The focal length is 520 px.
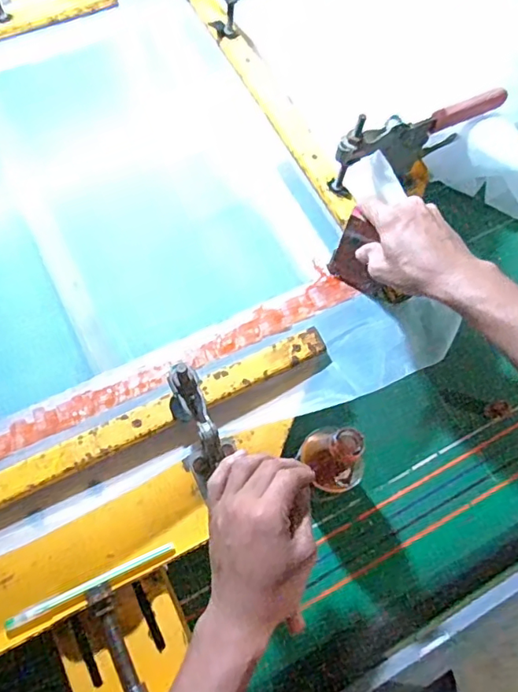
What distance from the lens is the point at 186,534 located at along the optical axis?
0.502 metres

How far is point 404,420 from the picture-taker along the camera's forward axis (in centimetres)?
61.4

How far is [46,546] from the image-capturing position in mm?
493

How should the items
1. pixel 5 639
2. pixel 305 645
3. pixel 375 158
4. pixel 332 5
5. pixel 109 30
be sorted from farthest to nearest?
1. pixel 109 30
2. pixel 332 5
3. pixel 375 158
4. pixel 305 645
5. pixel 5 639

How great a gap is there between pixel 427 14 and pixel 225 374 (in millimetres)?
502

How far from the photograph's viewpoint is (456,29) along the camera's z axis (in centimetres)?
62.1

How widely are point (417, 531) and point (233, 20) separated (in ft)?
2.255

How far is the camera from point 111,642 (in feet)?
1.484

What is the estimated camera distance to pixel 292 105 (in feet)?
2.245

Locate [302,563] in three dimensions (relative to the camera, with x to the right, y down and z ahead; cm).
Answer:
(3.3, 16.3, 38.6)

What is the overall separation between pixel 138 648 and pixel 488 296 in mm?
427

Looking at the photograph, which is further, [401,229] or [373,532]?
[373,532]

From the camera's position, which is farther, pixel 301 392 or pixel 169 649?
pixel 301 392

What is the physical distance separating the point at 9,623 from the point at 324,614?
0.300 meters

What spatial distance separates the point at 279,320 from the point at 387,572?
295mm

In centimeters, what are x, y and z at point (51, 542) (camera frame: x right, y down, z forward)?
(-20.0, 19.0, 49.5)

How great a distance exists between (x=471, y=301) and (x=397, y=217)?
0.100 metres

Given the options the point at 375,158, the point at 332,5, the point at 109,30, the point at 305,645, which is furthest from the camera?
the point at 109,30

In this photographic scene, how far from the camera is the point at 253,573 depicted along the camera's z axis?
0.369 meters

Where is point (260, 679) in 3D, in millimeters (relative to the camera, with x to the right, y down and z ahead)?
(2, 322, 496)

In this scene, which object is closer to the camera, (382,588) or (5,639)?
(5,639)

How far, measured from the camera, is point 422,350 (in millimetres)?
573

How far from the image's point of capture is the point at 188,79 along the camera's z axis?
77.0 centimetres
